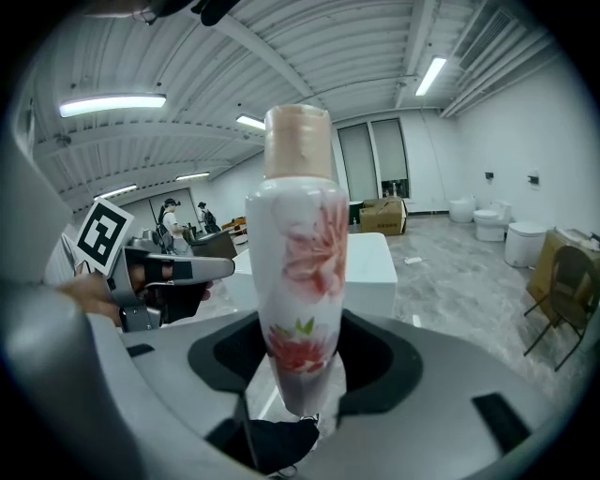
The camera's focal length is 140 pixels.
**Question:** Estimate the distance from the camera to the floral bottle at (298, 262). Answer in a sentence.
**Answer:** The range from the camera to the floral bottle at (298, 262) is 6 centimetres.

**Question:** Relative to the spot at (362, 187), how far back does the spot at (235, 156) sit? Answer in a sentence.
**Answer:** The difference in camera distance, the spot at (235, 156) minus the spot at (362, 187), is 80 centimetres.

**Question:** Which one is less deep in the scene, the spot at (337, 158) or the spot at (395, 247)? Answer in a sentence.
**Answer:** Checking the spot at (337, 158) against the spot at (395, 247), the one with less depth is the spot at (395, 247).

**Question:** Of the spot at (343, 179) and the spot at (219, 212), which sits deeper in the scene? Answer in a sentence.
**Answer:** Of the spot at (343, 179) and the spot at (219, 212), the camera is farther from the spot at (219, 212).

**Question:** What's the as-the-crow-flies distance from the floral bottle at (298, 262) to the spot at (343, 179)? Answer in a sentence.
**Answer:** The Euclidean distance from the floral bottle at (298, 262) to the spot at (343, 179) measures 437 centimetres.

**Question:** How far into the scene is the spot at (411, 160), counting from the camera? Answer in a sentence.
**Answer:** From the viewpoint of this photo, the spot at (411, 160) is 287 centimetres away.

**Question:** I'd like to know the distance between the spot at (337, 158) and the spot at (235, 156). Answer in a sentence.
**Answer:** The vector from the spot at (337, 158) to the spot at (235, 156) has a length of 371 centimetres.

